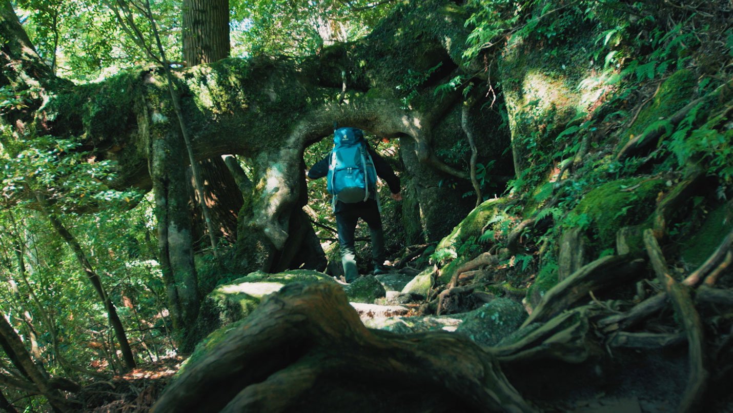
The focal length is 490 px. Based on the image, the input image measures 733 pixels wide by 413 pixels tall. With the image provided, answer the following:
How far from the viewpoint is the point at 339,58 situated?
909cm

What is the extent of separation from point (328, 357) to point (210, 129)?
6.81m

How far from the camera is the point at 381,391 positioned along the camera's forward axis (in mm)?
2457

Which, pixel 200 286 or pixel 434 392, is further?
pixel 200 286

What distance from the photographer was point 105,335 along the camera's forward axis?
26.2 ft

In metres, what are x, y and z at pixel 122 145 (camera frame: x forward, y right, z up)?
(8.36, -4.19, 1.05)

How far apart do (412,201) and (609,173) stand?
5235mm

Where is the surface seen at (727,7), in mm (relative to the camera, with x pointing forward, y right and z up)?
(4672, 3464, 1903)

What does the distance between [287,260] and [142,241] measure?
8.76ft

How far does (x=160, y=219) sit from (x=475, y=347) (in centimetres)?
586

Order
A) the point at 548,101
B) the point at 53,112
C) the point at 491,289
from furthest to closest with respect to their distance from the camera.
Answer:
the point at 53,112 > the point at 548,101 > the point at 491,289

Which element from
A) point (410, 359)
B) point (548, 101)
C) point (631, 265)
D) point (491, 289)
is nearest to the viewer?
point (410, 359)

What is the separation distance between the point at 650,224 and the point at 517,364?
5.29 ft

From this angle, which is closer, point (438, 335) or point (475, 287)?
point (438, 335)

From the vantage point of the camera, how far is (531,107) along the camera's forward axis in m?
6.75

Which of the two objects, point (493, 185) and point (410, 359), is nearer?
point (410, 359)

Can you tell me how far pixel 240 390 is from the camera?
2.35m

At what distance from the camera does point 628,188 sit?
12.8ft

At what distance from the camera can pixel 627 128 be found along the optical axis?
4.98 m

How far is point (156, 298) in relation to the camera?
7.44m

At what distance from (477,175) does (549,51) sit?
8.02 feet

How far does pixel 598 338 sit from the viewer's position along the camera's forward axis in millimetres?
2711

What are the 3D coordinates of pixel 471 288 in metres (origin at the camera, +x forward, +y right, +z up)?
(5.37, 1.16, -0.90)
